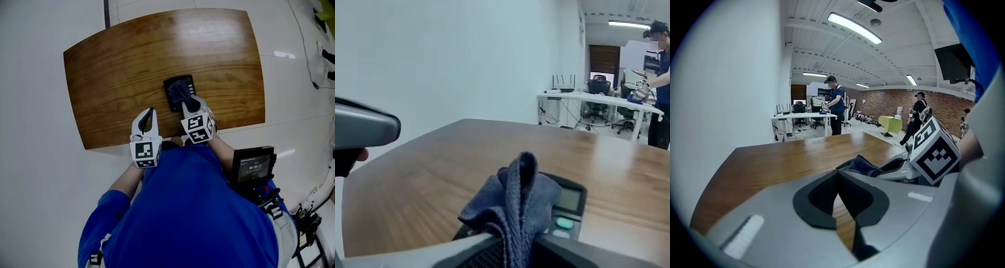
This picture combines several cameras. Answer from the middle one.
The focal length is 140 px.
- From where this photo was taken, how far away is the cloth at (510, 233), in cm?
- Roughly 8 cm.
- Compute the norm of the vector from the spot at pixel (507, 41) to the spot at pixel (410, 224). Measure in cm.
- Roughly 131 cm.
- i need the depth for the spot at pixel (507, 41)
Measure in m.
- Roughly 1.10 m.
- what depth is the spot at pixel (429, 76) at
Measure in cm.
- Roughly 69 cm.
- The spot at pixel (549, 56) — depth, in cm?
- Roughly 172 cm.
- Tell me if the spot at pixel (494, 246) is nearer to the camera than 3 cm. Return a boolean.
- False
